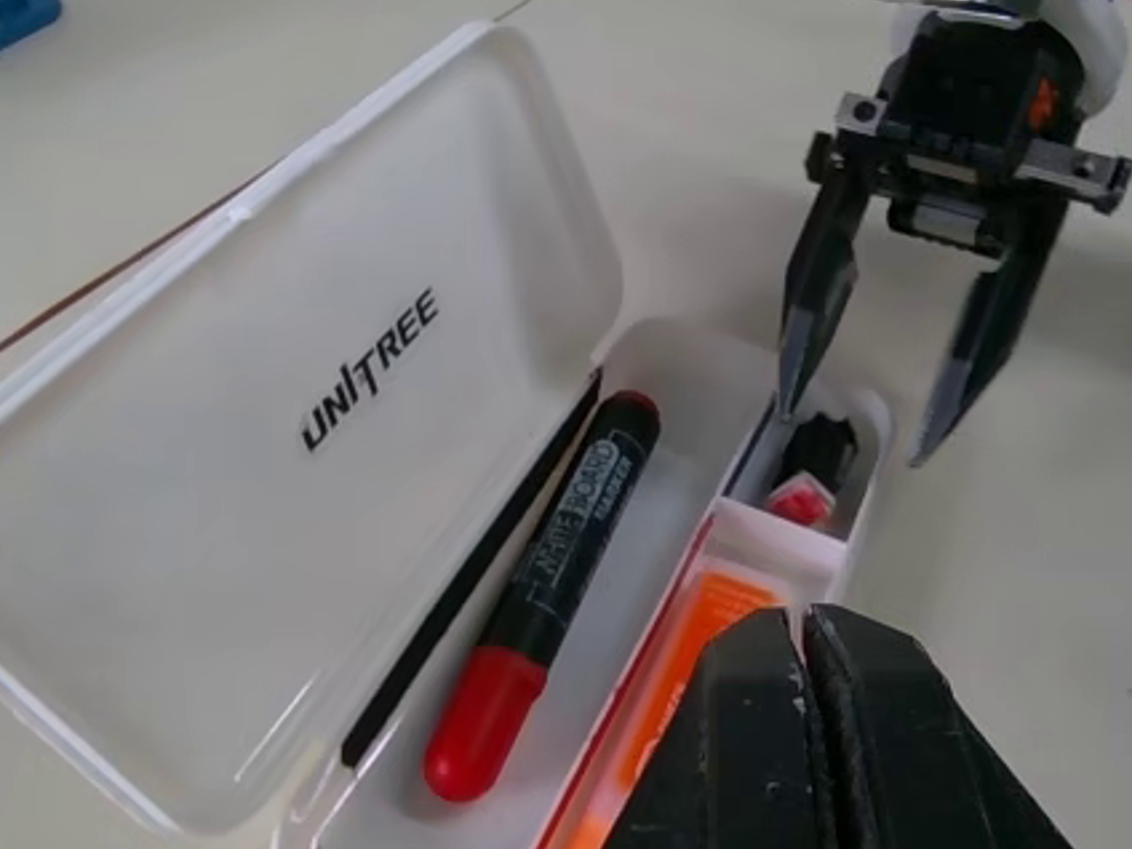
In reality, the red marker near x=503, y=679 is 1.7 centimeters wide.
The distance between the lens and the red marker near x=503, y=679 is 23.4 centimeters.
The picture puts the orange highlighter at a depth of 25.9 centimeters.
